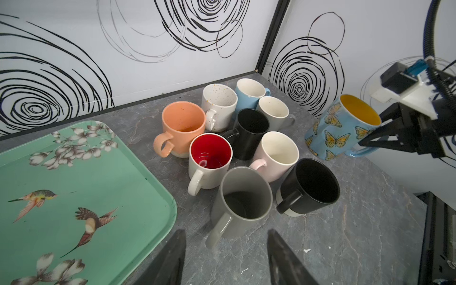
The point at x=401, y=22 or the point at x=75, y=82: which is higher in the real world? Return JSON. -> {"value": "point at x=401, y=22"}
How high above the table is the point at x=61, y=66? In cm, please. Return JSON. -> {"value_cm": 9.1}
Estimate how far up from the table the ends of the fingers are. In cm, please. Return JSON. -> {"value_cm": 22.2}
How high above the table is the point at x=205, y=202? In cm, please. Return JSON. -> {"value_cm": 0.0}
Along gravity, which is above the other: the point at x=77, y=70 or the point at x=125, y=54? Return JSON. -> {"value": "point at x=125, y=54"}
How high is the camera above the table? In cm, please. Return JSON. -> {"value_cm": 32.5}
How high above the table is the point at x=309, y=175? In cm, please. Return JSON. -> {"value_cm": 7.1}
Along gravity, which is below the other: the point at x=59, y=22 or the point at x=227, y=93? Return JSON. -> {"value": "point at x=227, y=93"}
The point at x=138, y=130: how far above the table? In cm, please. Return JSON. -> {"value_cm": 0.0}
